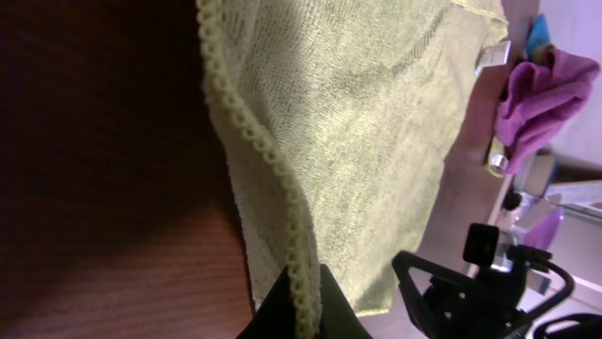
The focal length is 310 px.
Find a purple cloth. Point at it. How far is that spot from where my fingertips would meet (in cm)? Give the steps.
Where the fingertips would meet: at (300, 278), depth ≈ 9.5 cm
Purple cloth: at (550, 88), depth ≈ 44.5 cm
Ahead = object depth − fingertip depth = 44.5 − 9.5 = 35.0 cm
Right of the fingertips ≈ 36.6 cm
Down from the fingertips ≈ -15.5 cm
Total distance = √(ahead² + right² + down²) = √(35.0² + 36.6² + (-15.5)²) = 53.0 cm
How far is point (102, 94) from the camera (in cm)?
6.9
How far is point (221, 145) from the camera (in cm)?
10.0
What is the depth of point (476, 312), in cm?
25.8
